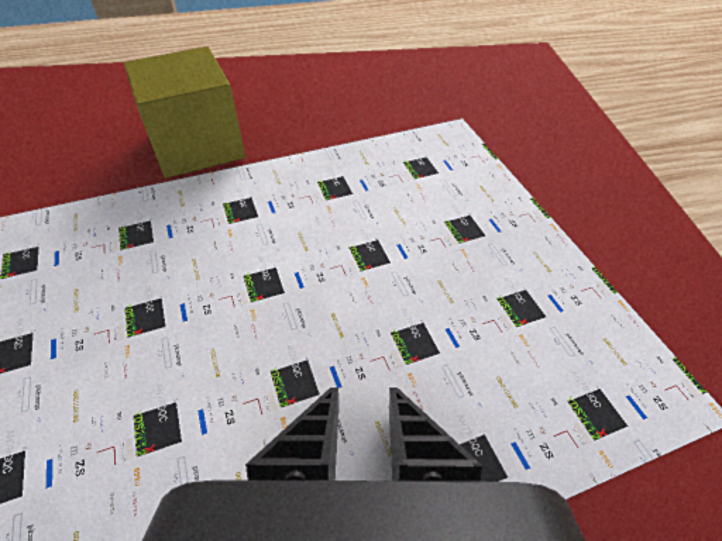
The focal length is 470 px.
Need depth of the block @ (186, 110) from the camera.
About 9.3 in from the camera.
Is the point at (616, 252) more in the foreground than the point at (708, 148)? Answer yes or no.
yes
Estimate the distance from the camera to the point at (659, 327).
8.0 in or so.
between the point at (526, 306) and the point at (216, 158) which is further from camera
The farther one is the point at (216, 158).
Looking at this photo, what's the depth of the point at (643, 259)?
Close to 8.9 in.
